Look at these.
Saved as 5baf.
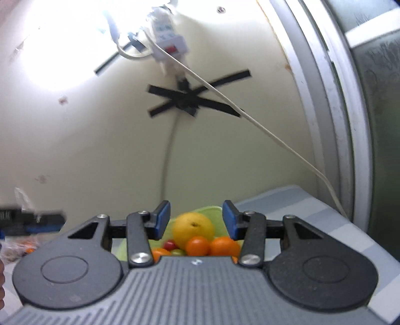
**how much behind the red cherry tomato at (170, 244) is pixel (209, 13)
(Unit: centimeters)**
7.4 centimeters

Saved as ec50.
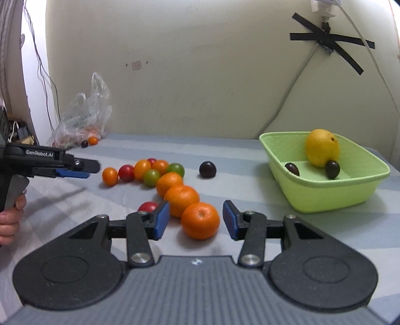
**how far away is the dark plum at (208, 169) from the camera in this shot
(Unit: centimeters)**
29.1 centimeters

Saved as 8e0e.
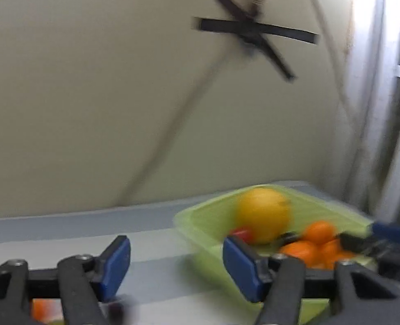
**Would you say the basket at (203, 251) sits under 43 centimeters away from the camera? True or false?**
True

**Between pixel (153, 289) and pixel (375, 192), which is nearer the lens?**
Pixel (153, 289)

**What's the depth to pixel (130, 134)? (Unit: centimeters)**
39.8 centimeters

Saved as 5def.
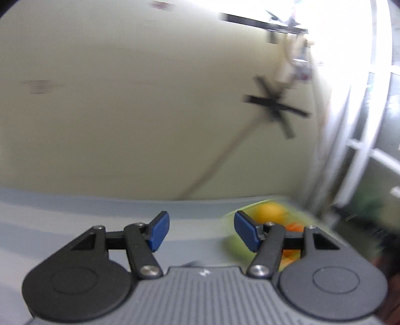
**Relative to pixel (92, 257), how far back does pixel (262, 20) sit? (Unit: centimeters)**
24.3 centimeters

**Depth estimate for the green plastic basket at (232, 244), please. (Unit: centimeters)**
31.0 centimeters

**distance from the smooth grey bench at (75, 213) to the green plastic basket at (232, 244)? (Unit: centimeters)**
29.8 centimeters

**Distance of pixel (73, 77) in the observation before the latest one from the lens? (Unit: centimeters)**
33.6 centimeters

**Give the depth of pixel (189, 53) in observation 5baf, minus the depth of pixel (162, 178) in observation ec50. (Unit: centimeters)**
12.0 centimeters

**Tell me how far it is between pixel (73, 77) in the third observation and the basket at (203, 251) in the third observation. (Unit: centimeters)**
25.1 centimeters

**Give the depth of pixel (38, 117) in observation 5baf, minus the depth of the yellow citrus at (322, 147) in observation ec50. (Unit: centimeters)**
17.4 centimeters

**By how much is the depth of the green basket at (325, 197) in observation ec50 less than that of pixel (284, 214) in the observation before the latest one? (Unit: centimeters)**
15.9 centimeters

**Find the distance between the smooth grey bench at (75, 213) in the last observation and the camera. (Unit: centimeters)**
28.0 centimeters

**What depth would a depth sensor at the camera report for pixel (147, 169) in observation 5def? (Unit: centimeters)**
37.1 centimeters

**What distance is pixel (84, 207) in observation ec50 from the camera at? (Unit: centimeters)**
25.2 centimeters

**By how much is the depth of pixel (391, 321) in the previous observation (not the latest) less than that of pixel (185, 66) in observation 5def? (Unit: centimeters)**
25.0 centimeters

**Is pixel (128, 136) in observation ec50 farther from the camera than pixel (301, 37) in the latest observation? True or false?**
True

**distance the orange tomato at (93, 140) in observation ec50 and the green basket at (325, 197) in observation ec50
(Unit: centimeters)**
60.8 centimeters

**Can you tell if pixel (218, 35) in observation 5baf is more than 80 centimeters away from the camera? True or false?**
False

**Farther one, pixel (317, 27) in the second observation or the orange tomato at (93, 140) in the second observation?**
The orange tomato at (93, 140) in the second observation

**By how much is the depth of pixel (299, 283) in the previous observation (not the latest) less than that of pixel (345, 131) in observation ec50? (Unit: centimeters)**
27.5 centimeters

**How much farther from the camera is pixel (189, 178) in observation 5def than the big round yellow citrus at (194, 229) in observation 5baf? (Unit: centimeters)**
17.0 centimeters

